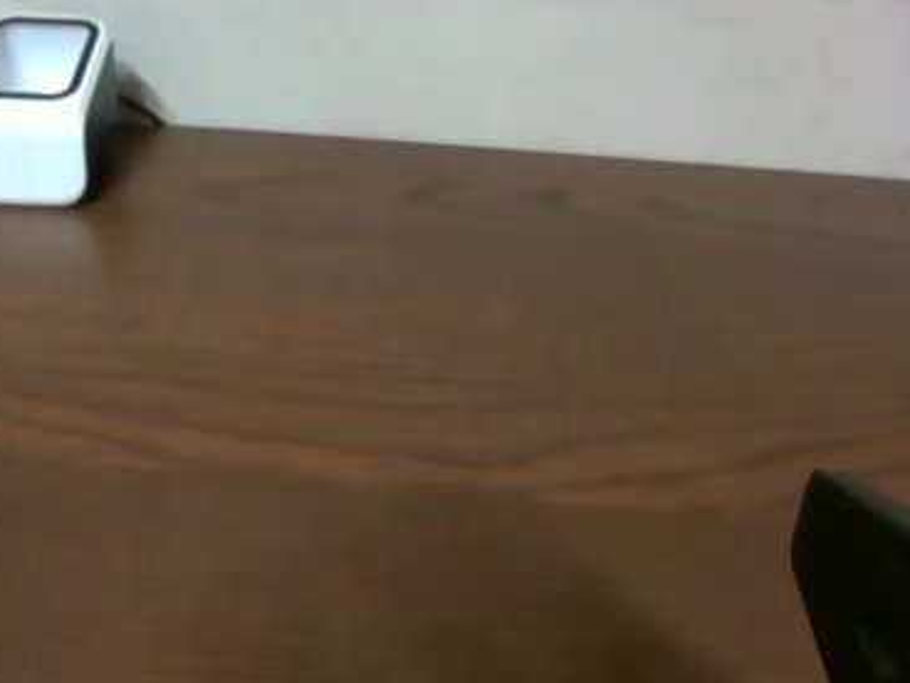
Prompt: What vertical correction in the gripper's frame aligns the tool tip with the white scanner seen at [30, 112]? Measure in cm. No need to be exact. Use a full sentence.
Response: The up/down offset of the white scanner seen at [30, 112] from the tool axis, in the tool frame, is 4 cm down.

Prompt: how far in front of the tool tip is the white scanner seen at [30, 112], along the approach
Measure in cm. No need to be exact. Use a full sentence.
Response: To be level with the white scanner seen at [30, 112], the gripper must still advance 39 cm.

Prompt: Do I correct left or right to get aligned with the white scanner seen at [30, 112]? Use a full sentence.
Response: With respect to the fingers, the white scanner seen at [30, 112] is located on the left.

